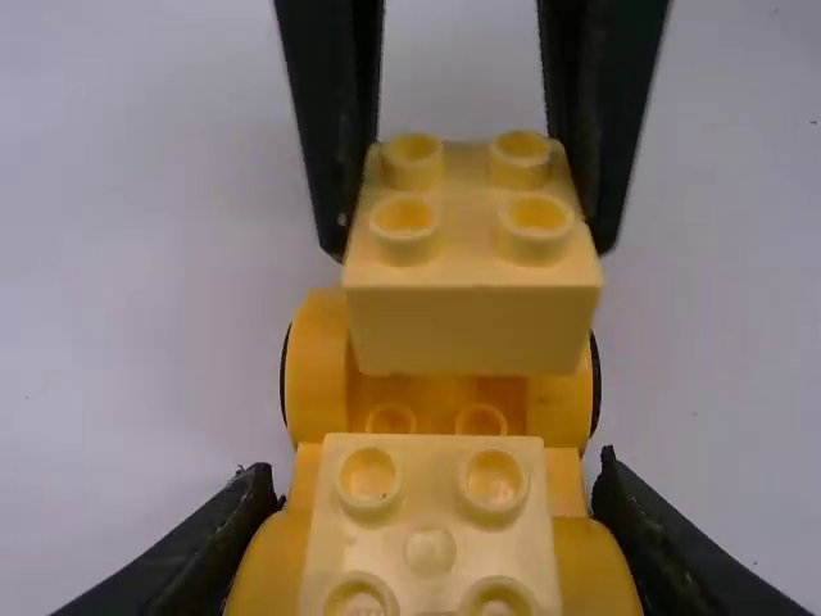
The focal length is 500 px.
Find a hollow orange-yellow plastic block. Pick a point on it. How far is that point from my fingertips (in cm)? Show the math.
Where the fingertips would meet: at (424, 494), depth ≈ 9.5 cm
Hollow orange-yellow plastic block: at (471, 275), depth ≈ 6.4 cm
Ahead = object depth - fingertip depth = 6.4 - 9.5 = -3.1 cm
Right of the fingertips ≈ 0.6 cm
Down from the fingertips ≈ -3.9 cm
Straight-line distance = sqrt(ahead^2 + right^2 + down^2) = sqrt((-3.1)^2 + 0.6^2 + (-3.9)^2) = 5.0 cm
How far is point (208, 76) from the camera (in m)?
0.22
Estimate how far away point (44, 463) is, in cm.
11.4
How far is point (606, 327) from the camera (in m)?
0.13
